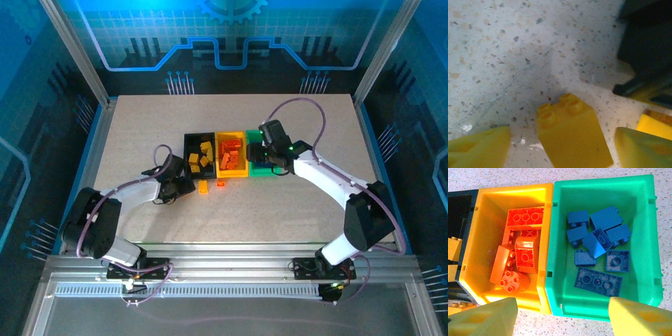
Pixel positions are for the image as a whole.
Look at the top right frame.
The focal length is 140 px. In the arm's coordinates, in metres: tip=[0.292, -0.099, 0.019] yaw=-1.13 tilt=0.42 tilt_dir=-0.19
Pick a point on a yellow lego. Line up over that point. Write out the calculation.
Yellow lego: at (572, 136)
Where the gripper would land: (561, 133)
Gap right in the picture ≈ 0.000 m
Gap up in the picture ≈ 0.010 m, after correcting for the viewing angle (in raw pixels, the point is below the landing spot)
Picture right, in the arm's axes = (cos(yaw), sin(yaw)) = (cos(-1.13), sin(-1.13)) = (0.427, -0.904)
Picture up, in the arm's axes = (-sin(yaw), cos(yaw)) = (0.904, 0.427)
Move = gap right * picture right + gap up * picture up = 0.000 * (0.427, -0.904) + 0.010 * (0.904, 0.427) = (0.009, 0.004) m
Target = tip + move = (0.292, -0.099) + (0.009, 0.004) = (0.301, -0.095) m
Distance to move = sqrt(0.009^2 + 0.004^2) = 0.010 m
Lined up before the move (within 0.02 m)? 0.010 < 0.02, so yes
